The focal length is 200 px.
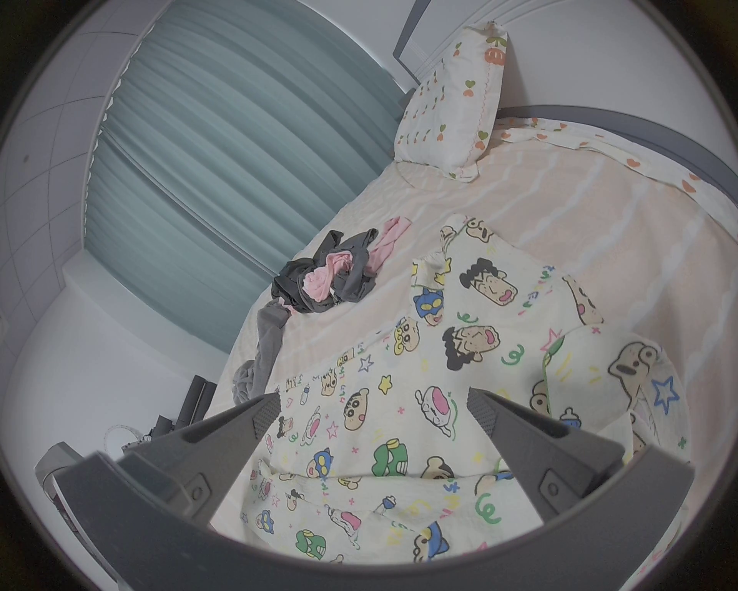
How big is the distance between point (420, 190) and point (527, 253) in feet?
1.22

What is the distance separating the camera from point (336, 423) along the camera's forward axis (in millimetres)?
241

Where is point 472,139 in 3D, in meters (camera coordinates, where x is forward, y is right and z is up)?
(0.332, 0.227, 0.342)

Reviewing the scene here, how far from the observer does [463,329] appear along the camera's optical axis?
0.578 ft

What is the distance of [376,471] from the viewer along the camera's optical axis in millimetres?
167

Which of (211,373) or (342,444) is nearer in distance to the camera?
(342,444)

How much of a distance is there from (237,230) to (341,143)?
3.355 feet

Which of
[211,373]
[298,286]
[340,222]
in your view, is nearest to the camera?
[298,286]

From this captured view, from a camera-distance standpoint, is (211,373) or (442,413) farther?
(211,373)

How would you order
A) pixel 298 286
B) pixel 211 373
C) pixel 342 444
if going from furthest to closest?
pixel 211 373 > pixel 298 286 > pixel 342 444

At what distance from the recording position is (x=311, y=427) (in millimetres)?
271

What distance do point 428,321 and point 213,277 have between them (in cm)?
206.5

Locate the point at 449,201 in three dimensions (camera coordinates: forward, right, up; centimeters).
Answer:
(35.5, 15.9, 18.7)

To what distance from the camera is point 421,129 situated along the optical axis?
498 millimetres

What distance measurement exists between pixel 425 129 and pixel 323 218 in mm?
1071

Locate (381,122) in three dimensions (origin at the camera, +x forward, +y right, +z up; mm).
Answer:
(1045, 85, 1135)

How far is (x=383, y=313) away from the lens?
0.31m

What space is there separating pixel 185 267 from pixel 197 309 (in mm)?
546

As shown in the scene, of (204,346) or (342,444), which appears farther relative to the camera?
(204,346)

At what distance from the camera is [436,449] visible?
0.14 metres

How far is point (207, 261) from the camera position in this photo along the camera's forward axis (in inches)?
58.31

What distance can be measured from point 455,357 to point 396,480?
0.13 meters

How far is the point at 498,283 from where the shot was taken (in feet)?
0.59
